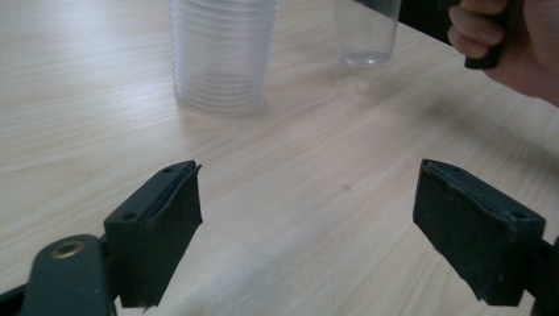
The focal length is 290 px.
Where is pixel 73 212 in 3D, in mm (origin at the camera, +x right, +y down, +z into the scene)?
(-102, 27, 140)

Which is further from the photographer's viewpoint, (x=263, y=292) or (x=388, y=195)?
(x=388, y=195)

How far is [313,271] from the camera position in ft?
0.465

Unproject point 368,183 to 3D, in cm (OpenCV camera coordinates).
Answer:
(6.0, 1.7, 19.3)

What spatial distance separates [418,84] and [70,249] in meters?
0.345

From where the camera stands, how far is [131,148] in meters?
0.176

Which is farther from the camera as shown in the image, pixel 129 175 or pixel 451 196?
pixel 129 175

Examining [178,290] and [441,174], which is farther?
[178,290]

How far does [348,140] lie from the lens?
0.734 ft

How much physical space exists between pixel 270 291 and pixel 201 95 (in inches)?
5.42

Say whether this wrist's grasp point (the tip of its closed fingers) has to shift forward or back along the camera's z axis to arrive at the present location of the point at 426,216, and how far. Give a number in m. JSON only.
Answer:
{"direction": "back", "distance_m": 0.023}

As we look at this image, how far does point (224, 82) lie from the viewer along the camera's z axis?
0.640 ft

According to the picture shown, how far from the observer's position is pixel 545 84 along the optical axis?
0.215 m

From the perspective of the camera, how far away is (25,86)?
0.198 metres

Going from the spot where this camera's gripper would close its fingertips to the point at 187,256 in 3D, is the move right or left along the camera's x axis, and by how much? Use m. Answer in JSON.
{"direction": "left", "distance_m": 0.053}

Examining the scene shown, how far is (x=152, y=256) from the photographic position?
6.6 centimetres

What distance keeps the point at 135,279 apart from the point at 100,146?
0.135m

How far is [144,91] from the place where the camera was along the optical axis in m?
0.219

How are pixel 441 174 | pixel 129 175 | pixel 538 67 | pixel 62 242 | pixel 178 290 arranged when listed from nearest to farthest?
pixel 62 242, pixel 441 174, pixel 178 290, pixel 129 175, pixel 538 67

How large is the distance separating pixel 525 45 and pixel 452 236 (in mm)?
219

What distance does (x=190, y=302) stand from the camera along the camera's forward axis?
122mm

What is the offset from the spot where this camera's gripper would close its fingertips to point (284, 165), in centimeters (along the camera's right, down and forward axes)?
(-0.7, -0.3, 7.7)

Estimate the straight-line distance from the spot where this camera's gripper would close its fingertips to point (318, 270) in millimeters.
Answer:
57

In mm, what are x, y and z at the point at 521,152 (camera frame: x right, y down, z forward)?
(221, -6, 260)

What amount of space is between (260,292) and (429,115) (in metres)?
0.236

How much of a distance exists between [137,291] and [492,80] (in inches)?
18.07

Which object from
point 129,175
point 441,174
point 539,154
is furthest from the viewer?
point 539,154
